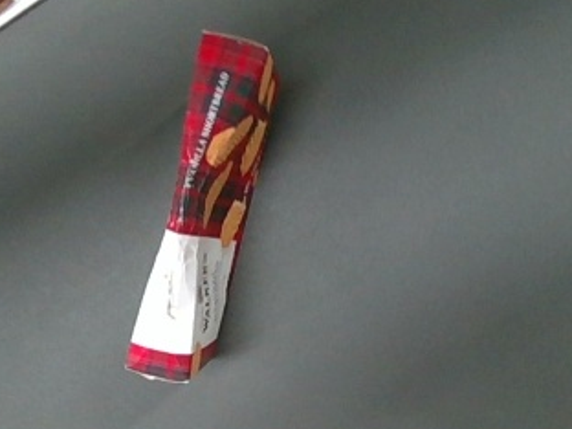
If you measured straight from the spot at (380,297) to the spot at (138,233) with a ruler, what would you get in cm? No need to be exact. 19 cm
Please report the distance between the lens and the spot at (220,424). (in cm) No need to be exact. 53 cm
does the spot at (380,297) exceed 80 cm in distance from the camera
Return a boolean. false
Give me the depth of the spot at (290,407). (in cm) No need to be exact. 53 cm
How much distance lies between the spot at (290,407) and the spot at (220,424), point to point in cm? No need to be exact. 6 cm
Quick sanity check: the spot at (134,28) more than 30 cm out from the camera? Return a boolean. true
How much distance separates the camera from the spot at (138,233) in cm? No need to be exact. 53 cm
